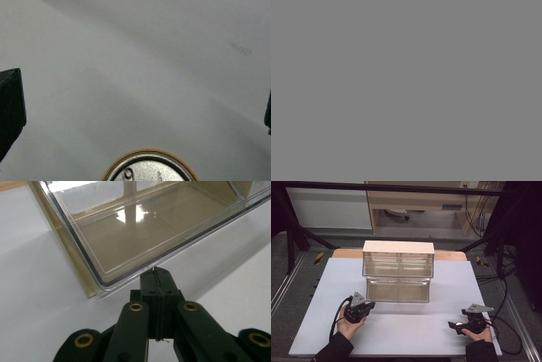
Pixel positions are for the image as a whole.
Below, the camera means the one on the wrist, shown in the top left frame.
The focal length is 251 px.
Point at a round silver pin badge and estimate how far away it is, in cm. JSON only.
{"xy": [152, 178], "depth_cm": 10.4}
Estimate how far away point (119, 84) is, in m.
0.131
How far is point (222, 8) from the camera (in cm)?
15.0
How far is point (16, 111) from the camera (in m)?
0.080
